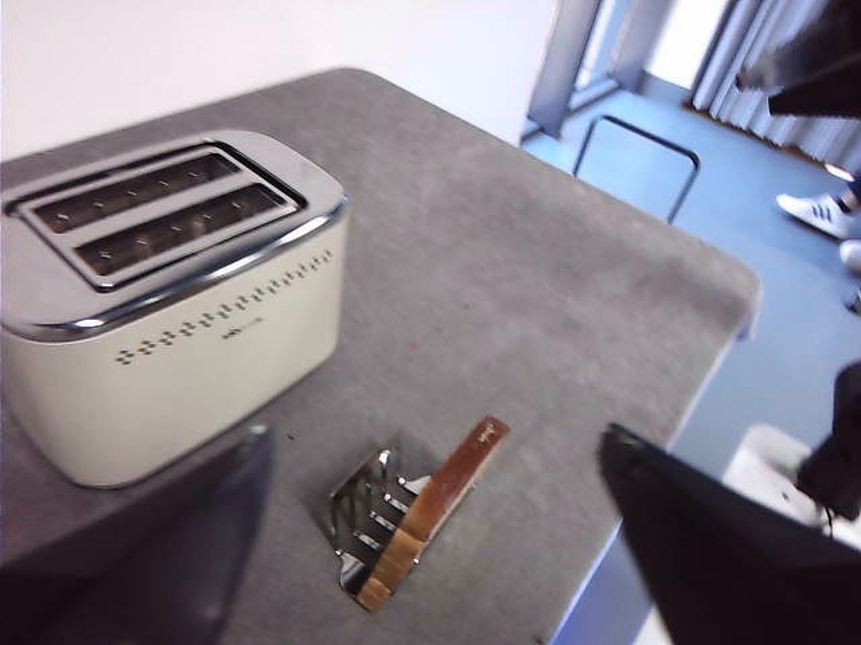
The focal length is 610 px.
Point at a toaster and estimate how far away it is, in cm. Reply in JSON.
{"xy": [176, 337], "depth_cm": 38.6}
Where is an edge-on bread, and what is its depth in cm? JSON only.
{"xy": [451, 485], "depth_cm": 35.2}
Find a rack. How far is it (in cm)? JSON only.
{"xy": [366, 516], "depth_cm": 47.7}
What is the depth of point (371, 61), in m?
1.172
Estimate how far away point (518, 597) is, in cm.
45.3
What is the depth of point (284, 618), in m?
0.414
